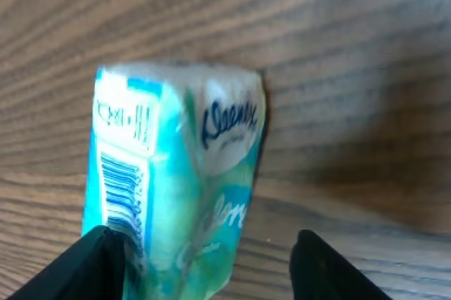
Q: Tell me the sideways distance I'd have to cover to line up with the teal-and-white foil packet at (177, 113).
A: 4 millimetres left
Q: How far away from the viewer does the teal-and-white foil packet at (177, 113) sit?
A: 79 millimetres
